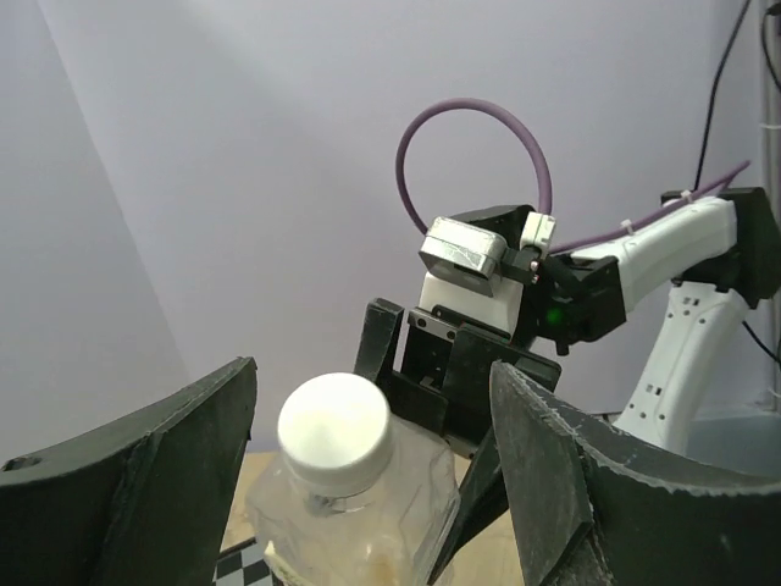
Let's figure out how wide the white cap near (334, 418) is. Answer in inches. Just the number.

1.5

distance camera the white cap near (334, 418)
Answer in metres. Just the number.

0.165

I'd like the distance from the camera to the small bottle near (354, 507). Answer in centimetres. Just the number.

17.6

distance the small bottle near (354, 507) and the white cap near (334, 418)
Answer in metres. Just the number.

0.038

